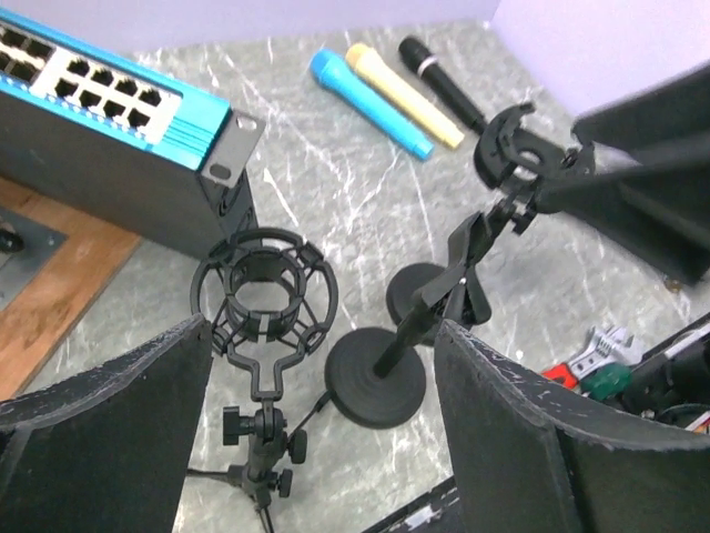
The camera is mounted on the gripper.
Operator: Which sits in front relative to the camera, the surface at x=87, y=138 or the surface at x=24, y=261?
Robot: the surface at x=87, y=138
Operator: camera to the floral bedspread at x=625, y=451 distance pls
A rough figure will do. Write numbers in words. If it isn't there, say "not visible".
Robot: not visible
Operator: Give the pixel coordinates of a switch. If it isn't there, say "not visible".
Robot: x=40, y=129
